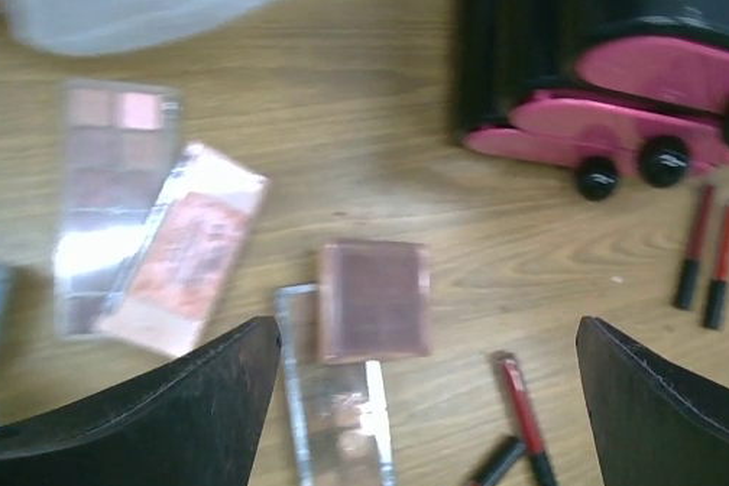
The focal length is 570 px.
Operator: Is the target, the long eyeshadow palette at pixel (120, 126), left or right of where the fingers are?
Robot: left
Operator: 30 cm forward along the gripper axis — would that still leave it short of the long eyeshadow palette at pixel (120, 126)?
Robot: No.
